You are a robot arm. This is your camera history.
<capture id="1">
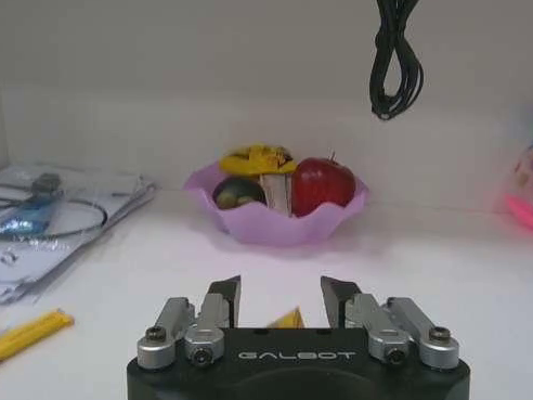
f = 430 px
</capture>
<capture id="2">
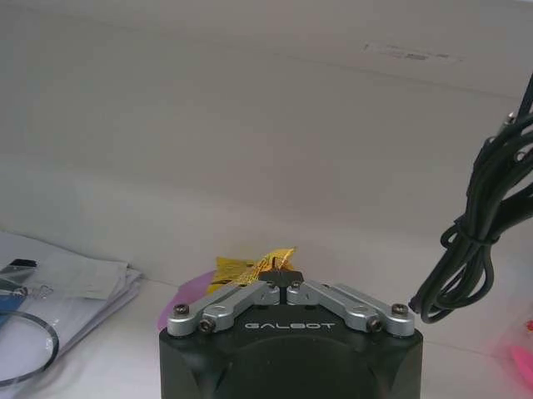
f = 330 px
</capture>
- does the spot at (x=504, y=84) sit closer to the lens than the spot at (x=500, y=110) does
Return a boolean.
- true
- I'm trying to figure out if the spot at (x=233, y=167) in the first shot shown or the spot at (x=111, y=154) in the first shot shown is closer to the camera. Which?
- the spot at (x=233, y=167) in the first shot shown
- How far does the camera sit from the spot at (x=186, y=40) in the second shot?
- about 38.1 cm
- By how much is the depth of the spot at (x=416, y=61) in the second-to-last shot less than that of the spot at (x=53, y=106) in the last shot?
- 7.9 cm
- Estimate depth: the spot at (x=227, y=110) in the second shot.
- about 40.0 cm
